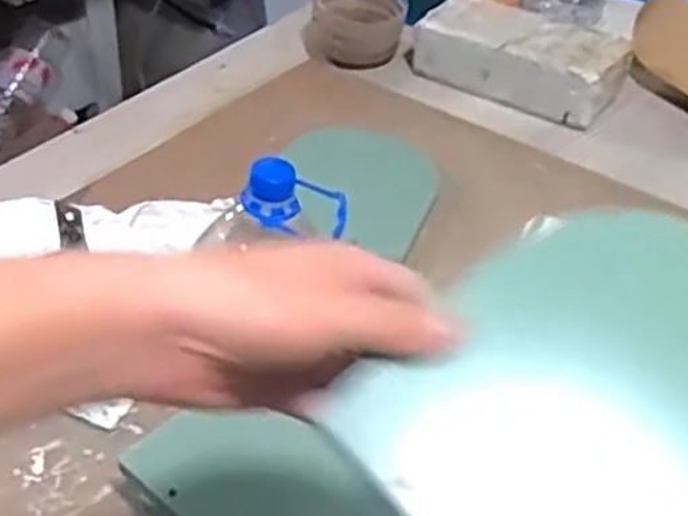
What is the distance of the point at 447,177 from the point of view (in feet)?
2.981

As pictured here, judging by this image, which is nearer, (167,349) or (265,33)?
(167,349)

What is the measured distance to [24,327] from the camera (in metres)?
0.278

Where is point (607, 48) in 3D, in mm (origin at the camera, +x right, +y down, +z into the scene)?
(277, -221, 956)

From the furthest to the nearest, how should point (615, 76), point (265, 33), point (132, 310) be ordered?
1. point (265, 33)
2. point (615, 76)
3. point (132, 310)

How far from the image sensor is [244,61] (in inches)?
39.15

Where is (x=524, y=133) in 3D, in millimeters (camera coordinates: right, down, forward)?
(191, -131, 958)

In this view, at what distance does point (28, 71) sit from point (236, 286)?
1551 millimetres

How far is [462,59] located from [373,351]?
677 mm

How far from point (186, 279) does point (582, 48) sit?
740mm

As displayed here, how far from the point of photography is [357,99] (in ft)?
3.129

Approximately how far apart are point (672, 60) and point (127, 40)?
128.7 cm

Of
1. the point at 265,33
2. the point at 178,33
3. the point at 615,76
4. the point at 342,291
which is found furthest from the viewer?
the point at 178,33

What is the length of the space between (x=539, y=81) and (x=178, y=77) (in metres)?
0.383

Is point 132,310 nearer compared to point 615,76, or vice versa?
point 132,310

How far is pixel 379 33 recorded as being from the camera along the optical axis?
969 millimetres

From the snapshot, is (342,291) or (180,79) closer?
(342,291)

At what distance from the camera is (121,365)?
29.9 centimetres

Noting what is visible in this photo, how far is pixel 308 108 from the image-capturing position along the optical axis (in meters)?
0.949

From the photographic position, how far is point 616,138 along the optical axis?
0.947 metres

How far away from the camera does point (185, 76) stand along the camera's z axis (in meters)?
0.984

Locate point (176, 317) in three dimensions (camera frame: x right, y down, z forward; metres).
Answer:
(-0.055, 0.019, 0.294)

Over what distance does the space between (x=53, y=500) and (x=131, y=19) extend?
61.93 inches
